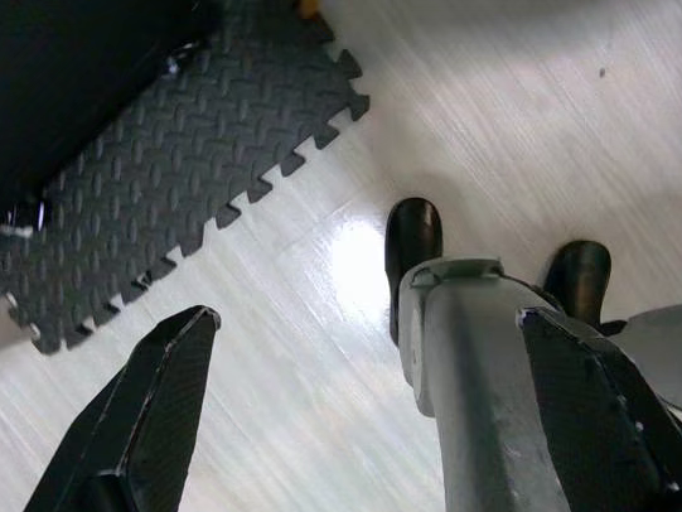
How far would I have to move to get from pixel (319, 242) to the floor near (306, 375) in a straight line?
Roughly 0.172 m
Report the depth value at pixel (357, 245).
Roughly 0.640 m
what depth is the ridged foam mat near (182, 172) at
Roughly 0.603 m
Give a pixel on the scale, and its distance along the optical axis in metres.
I can't find the scale in this picture.
